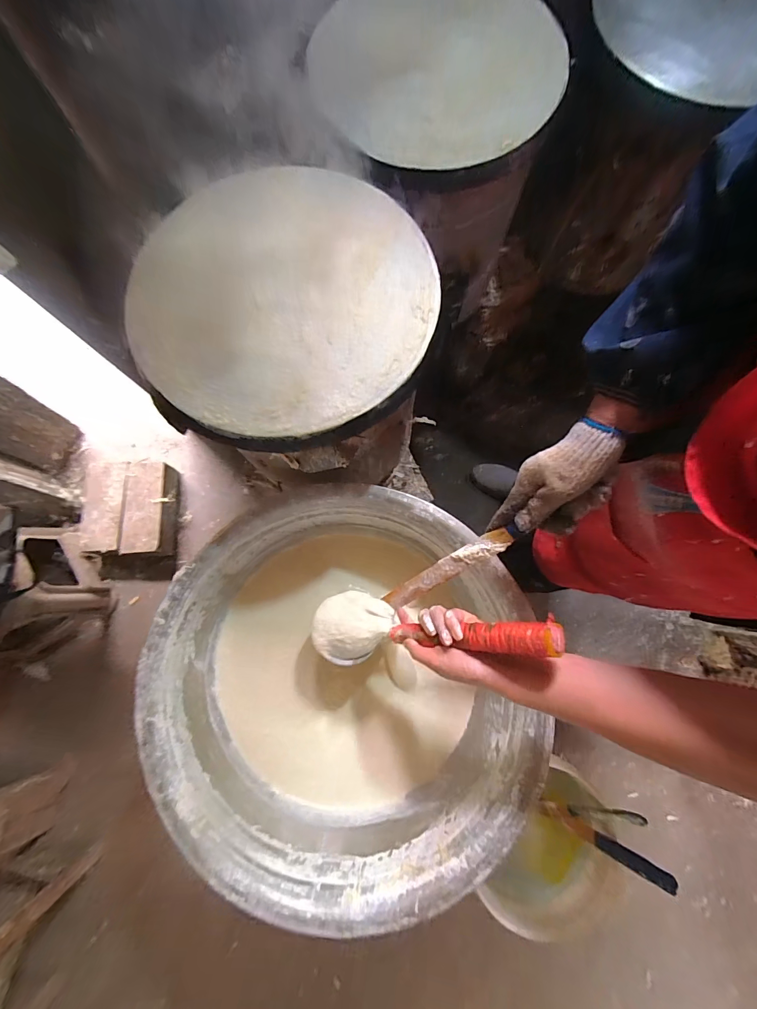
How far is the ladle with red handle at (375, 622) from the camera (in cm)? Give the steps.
Edges: (311, 627), (563, 629)
True size ≈ 31.7 cm
Size in pixels = √((563 - 311)² + (629 - 627)²) = 252 px
Focal length ≈ 380 px
Distance from the camera = focal length × true size / size in pixels = 380 × 31.7 / 252 = 47.8 cm
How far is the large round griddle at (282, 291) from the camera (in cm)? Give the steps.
Edges: (125, 308), (440, 308)
True size ≈ 39.4 cm
Size in pixels = 440 - 125 = 315 px
Distance from the camera = focal length × true size / size in pixels = 380 × 39.4 / 315 = 47.5 cm
